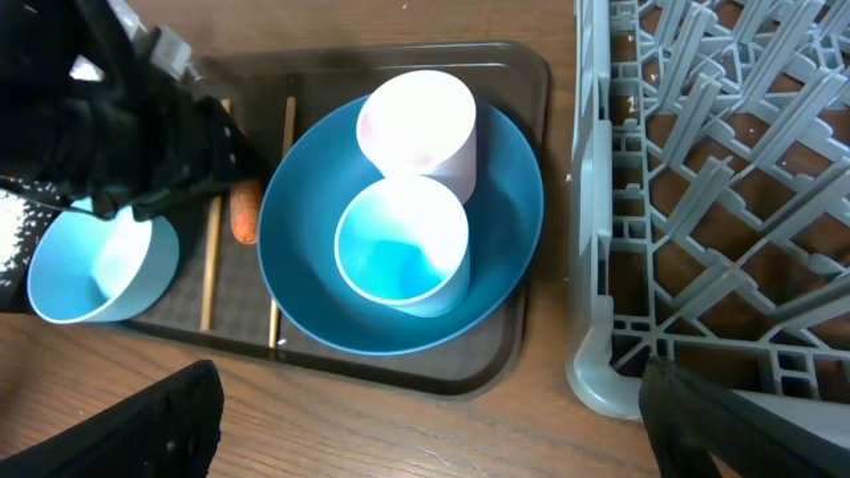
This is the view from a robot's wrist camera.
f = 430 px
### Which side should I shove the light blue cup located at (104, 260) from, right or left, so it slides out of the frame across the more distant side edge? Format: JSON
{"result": "left"}

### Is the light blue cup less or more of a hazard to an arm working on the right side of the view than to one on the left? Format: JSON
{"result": "less"}

